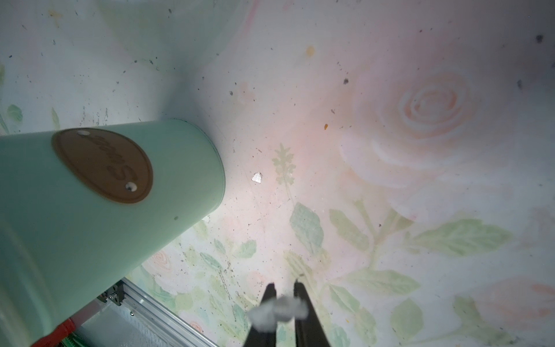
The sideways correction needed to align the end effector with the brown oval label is 0.106 m left.
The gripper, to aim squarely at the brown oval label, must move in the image up.
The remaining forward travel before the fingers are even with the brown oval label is 0.044 m.
